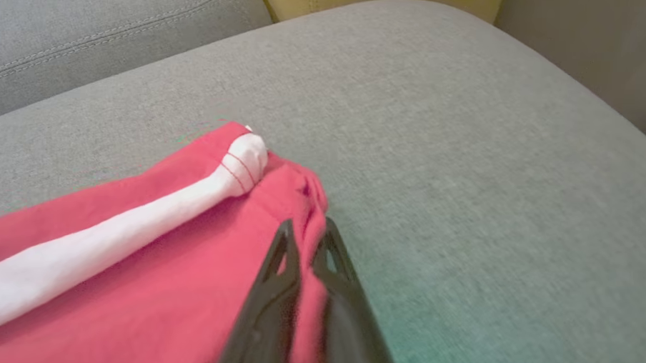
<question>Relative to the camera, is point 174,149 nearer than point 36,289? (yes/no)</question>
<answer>no</answer>
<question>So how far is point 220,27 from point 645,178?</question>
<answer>15 inches</answer>
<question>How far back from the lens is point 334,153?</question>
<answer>7 inches</answer>
